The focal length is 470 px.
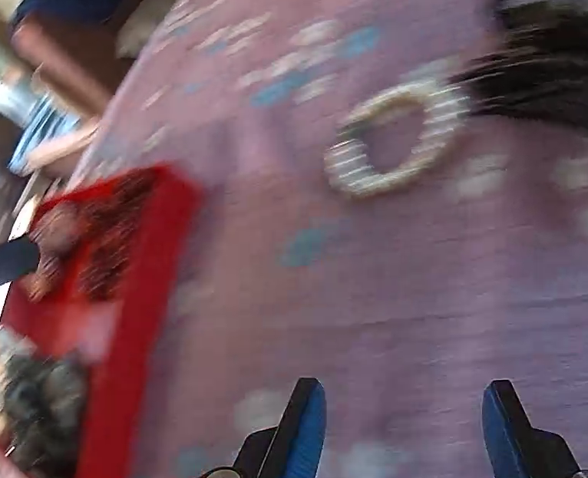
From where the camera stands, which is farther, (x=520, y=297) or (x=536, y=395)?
(x=520, y=297)

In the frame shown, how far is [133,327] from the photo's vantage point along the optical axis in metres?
0.271

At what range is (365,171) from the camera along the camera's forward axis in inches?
9.43

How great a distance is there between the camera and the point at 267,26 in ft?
1.296

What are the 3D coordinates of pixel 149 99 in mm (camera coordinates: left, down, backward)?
(161, -148, -478)

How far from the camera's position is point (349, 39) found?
30.7 centimetres

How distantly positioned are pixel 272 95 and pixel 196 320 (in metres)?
0.164

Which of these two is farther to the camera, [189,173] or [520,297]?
[189,173]

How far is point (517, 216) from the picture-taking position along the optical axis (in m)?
0.177

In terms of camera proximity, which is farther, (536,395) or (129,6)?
(129,6)

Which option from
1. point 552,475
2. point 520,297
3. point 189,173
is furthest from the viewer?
point 189,173

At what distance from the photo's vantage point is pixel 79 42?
5.287 ft

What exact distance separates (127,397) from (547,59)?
0.929 feet

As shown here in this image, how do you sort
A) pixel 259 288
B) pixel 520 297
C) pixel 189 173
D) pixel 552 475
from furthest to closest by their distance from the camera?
pixel 189 173 → pixel 259 288 → pixel 520 297 → pixel 552 475

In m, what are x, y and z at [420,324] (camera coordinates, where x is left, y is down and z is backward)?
(-0.050, 0.035, -0.182)

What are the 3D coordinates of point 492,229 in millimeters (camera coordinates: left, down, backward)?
(-81, -5, -181)

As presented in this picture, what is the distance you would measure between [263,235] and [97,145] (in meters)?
0.339

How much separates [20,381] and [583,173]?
13.90 inches

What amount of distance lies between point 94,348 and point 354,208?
218 millimetres

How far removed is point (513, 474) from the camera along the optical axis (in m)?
0.073

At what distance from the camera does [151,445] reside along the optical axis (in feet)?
0.815

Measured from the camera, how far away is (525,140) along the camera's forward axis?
0.624 ft

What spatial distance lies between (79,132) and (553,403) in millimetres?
2301
